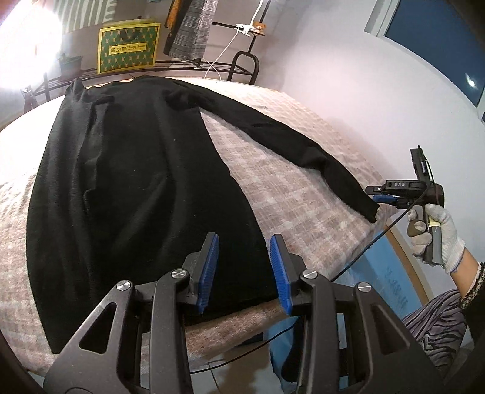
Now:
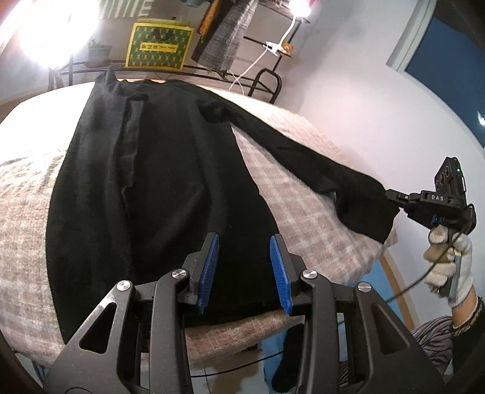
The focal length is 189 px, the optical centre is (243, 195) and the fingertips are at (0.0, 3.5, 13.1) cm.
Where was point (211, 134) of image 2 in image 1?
[177, 123]
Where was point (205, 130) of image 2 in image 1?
[171, 119]
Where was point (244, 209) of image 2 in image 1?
[211, 195]
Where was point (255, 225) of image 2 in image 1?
[227, 209]
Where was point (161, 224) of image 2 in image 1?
[125, 222]
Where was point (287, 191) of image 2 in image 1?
[265, 169]
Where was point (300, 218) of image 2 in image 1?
[282, 197]
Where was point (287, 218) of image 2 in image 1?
[266, 198]
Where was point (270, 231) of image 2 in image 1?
[242, 215]
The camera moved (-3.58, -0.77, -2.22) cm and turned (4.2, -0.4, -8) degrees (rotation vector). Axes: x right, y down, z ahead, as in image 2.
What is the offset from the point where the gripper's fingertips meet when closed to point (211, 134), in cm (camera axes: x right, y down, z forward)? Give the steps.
Same point in image 1: (177, 123)
Lens distortion: too large to triangulate
Estimated depth ≈ 32.0 cm
Right of the camera ≈ -5.7 cm
Down from the camera ≈ -10.7 cm
From the fingertips = (right, down, depth) - fingertips = (-5.7, -10.7, 32.0) - (0.0, 3.5, 13.1) = (-5.7, -14.2, 18.9) cm
Between the fingers? no
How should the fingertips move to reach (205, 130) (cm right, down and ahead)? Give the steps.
Same point in image 1: (171, 119)
Lens distortion: too large to triangulate
Estimated depth ≈ 31.9 cm
Right of the camera ≈ -6.8 cm
Down from the camera ≈ -11.5 cm
From the fingertips = (right, down, depth) - fingertips = (-6.8, -11.5, 31.9) - (0.0, 3.5, 13.1) = (-6.8, -15.0, 18.8) cm
Between the fingers? no
